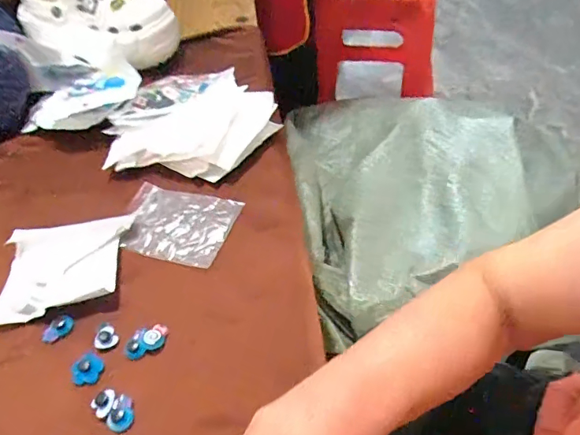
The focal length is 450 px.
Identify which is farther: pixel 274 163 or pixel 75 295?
pixel 274 163

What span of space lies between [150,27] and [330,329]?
0.50 metres

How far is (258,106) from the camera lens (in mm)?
543

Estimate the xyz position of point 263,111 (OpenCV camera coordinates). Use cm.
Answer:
(-3.1, -12.5, 53.5)

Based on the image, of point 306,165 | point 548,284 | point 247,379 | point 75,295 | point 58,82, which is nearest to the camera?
point 548,284

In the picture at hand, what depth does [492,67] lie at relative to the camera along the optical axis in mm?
1879

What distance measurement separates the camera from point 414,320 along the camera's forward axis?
0.31 meters

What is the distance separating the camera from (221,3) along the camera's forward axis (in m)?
0.78

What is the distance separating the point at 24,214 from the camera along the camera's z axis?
0.51m

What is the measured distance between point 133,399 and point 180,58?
514mm

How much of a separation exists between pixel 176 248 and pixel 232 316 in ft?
0.31

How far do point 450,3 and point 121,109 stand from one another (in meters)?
1.81

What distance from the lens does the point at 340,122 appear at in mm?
1063

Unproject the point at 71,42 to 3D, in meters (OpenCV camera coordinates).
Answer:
(-0.322, -0.258, 0.667)

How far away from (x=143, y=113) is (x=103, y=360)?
0.29 meters

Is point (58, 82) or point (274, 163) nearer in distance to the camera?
point (274, 163)

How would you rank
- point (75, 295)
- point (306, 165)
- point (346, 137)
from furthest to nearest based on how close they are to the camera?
point (346, 137) → point (306, 165) → point (75, 295)

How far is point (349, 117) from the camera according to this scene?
1.07 metres

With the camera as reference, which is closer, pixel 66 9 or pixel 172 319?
pixel 172 319

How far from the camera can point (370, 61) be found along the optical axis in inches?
62.12

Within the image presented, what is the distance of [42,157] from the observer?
567mm

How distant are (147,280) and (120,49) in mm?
367

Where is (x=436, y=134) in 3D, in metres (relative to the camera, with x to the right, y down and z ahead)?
(0.305, -0.173, 0.946)
